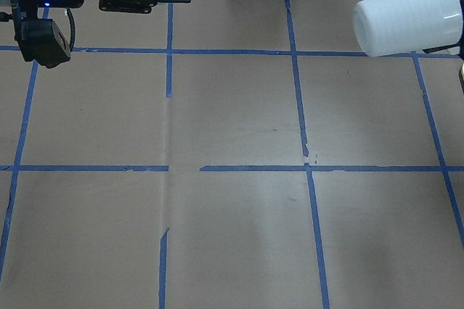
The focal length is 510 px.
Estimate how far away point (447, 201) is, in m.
0.842
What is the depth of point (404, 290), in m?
0.771
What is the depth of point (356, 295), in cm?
76.6
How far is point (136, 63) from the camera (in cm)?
95.0
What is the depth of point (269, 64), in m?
0.965
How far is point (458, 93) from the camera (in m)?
0.948
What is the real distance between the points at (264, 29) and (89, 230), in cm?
50.1
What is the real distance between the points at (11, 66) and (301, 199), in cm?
57.4
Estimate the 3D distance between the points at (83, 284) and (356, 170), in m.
0.480
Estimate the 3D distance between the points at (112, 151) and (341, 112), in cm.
41.5
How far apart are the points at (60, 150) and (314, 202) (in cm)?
43.5
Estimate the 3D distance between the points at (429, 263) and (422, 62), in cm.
38.5
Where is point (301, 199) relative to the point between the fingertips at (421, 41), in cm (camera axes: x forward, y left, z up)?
30.4, 6.9, -22.8
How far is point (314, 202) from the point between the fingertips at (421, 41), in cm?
38.9
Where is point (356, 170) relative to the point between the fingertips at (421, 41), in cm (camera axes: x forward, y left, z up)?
34.0, -3.3, -18.7
